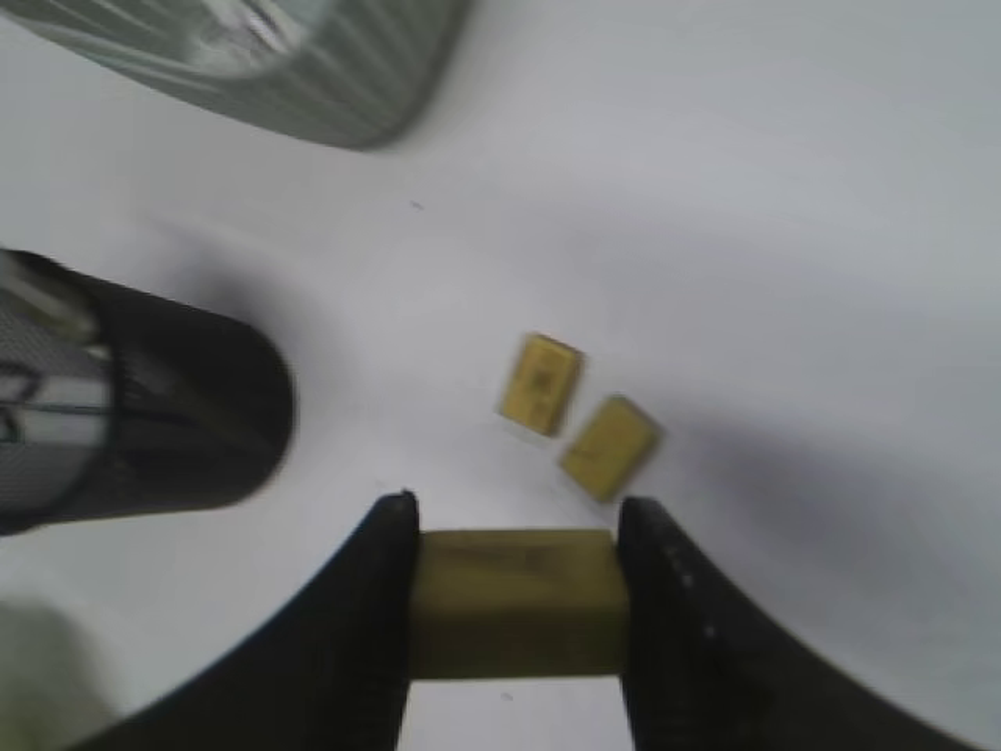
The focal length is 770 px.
What would the yellow eraser at (518, 603) measure tip to tip? Answer in cm.
Answer: 2.8
Any idea how wide the yellow eraser at (518, 603) is? Answer in cm.
Answer: 2.0
Farther one, the yellow eraser at (518, 603) or the pen holder at (141, 413)?
Answer: pen holder
